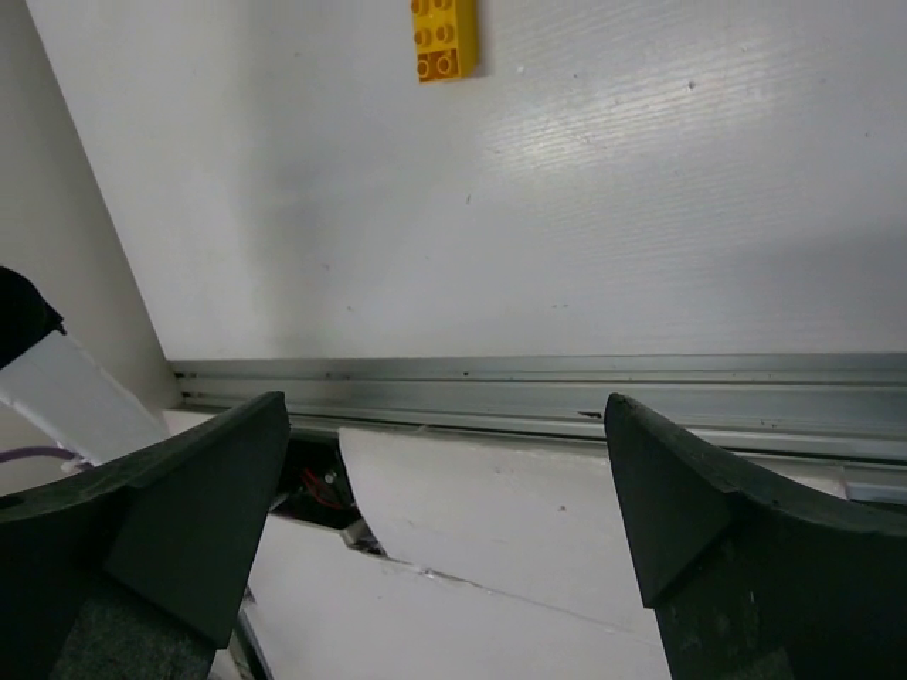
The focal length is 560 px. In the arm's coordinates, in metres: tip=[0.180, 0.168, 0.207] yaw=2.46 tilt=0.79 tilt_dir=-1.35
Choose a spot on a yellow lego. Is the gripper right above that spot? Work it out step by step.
Yellow lego: at (444, 38)
Going straight down, the gripper lands at: (689, 255)
Offset right in the image ~ -0.142 m
Offset up in the image ~ 0.105 m
Image right, in the arm's axes = (cos(yaw), sin(yaw)) = (cos(2.46), sin(2.46)) = (-0.777, 0.630)
Image up, in the arm's axes = (-sin(yaw), cos(yaw)) = (-0.630, -0.777)
Move = offset right * image right + offset up * image up = -0.142 * (-0.777, 0.630) + 0.105 * (-0.630, -0.777) = (0.044, -0.171) m
Goal = tip + move = (0.180, 0.168) + (0.044, -0.171) = (0.224, -0.003) m
Distance to move = sqrt(0.044**2 + (-0.171)**2) = 0.177 m
Lined up (within 0.02 m)? 0.177 >= 0.02, so no
